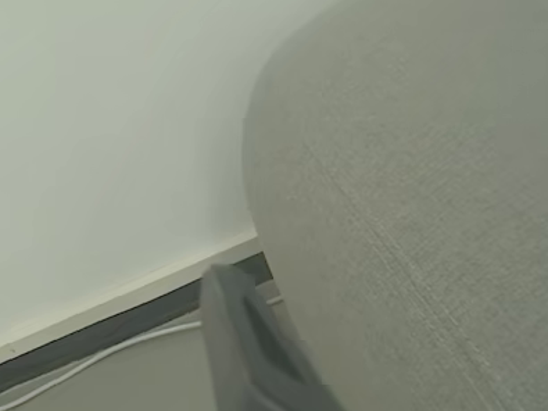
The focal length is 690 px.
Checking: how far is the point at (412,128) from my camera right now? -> The camera is 0.357 m from the point at (412,128).
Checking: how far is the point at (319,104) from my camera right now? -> The camera is 0.418 m from the point at (319,104).
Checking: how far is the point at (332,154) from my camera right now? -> The camera is 0.385 m from the point at (332,154).
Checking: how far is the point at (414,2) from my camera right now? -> The camera is 0.437 m from the point at (414,2).
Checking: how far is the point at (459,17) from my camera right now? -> The camera is 0.398 m from the point at (459,17).
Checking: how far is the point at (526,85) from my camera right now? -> The camera is 0.339 m from the point at (526,85).
